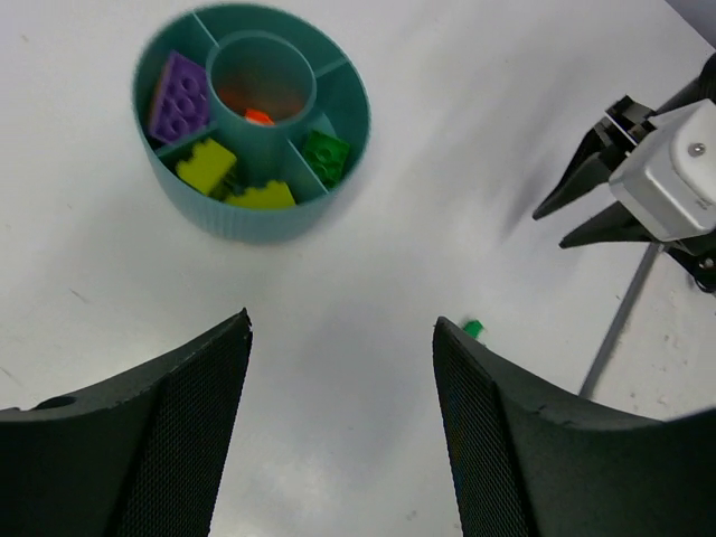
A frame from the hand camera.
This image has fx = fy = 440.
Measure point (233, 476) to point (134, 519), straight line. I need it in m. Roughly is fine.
~0.26 m
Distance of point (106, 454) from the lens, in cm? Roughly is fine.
Maybe 7 cm.
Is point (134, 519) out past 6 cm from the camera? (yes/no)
Yes
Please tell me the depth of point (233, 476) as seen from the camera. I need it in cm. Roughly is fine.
Maybe 31 cm.
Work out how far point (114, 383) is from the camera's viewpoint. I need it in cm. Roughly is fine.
Roughly 9 cm from the viewpoint.
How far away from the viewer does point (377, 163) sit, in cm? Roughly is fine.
Maybe 40 cm.
